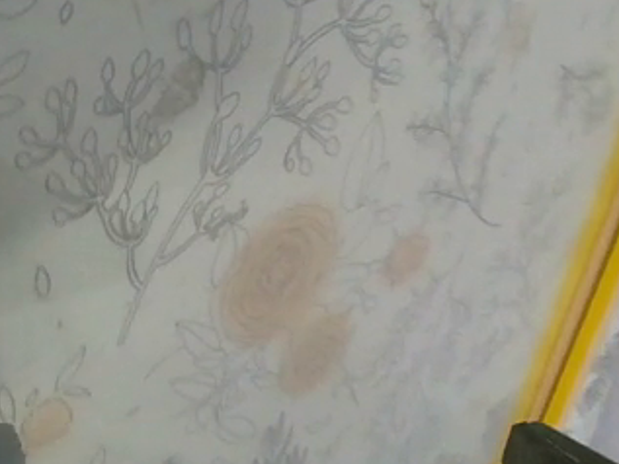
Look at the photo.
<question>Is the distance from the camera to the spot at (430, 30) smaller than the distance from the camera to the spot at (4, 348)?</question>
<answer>nope</answer>
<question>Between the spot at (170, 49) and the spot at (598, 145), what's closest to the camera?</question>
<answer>the spot at (170, 49)</answer>
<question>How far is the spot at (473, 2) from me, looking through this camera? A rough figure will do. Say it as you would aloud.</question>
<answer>two hundred seven millimetres</answer>
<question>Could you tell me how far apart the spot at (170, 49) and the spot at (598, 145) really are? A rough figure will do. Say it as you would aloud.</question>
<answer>two hundred eleven millimetres</answer>
